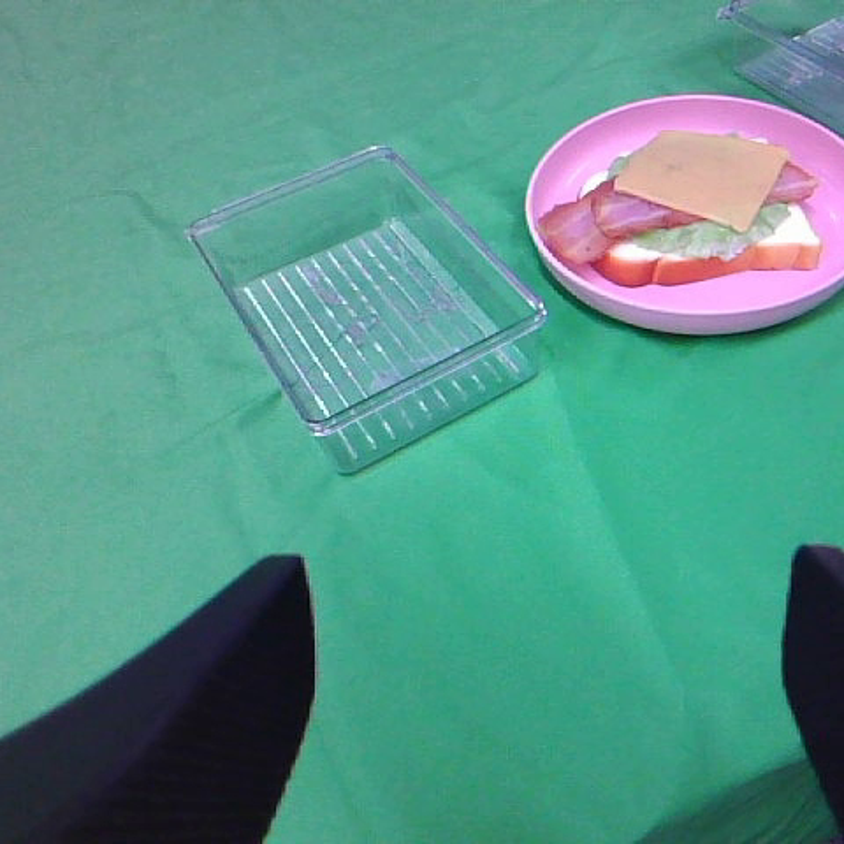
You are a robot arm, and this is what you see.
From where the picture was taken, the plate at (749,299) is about 50.0 centimetres away.
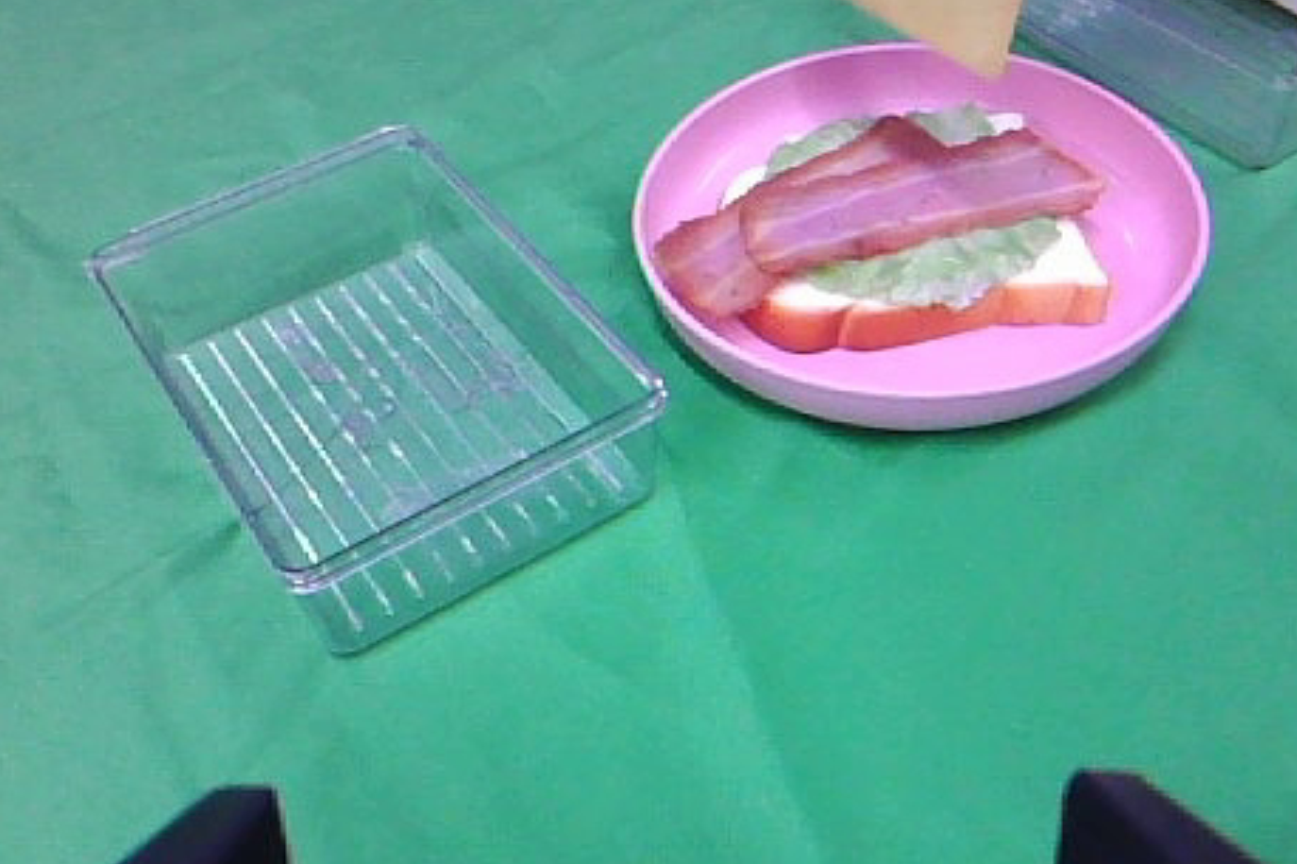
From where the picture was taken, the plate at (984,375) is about 50.0 centimetres away.
